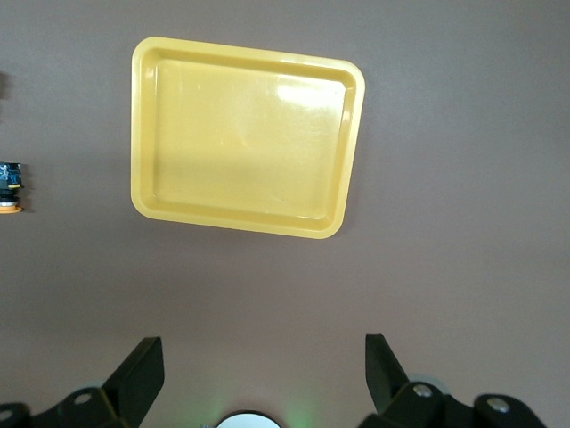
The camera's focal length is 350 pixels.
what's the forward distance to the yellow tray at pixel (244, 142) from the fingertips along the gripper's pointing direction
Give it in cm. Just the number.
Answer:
38.5
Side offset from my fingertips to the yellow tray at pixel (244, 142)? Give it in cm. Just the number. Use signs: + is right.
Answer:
-5.1
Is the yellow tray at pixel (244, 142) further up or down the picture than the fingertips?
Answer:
up
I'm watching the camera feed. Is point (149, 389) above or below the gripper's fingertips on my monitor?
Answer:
below
